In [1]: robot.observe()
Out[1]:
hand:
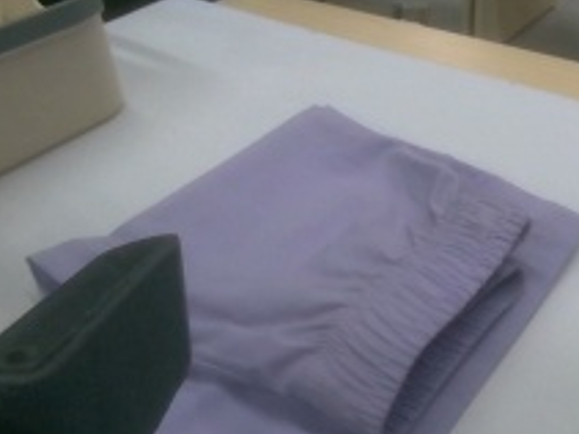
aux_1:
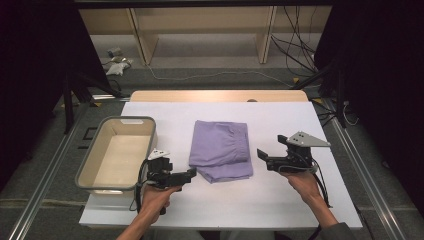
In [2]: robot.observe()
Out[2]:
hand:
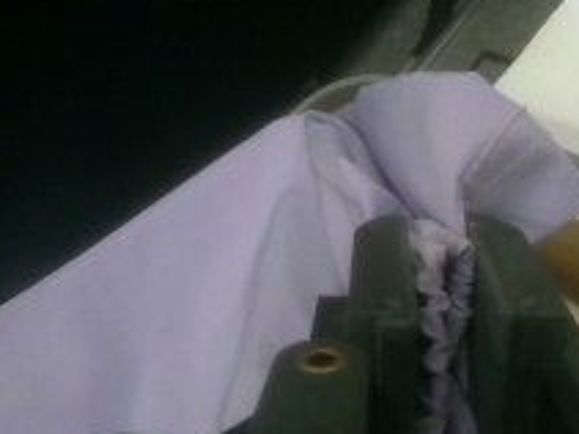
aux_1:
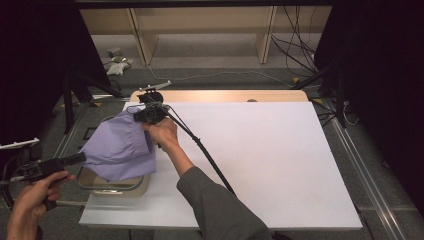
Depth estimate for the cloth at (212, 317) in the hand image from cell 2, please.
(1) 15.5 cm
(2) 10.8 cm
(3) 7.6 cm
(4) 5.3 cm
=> 1
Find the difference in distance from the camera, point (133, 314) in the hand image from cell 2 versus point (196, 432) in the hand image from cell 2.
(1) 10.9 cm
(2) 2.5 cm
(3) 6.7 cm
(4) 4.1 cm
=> 4
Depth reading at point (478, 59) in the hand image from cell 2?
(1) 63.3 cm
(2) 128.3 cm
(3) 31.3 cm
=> 2
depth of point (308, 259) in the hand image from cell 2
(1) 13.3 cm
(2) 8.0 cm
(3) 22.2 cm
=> 1
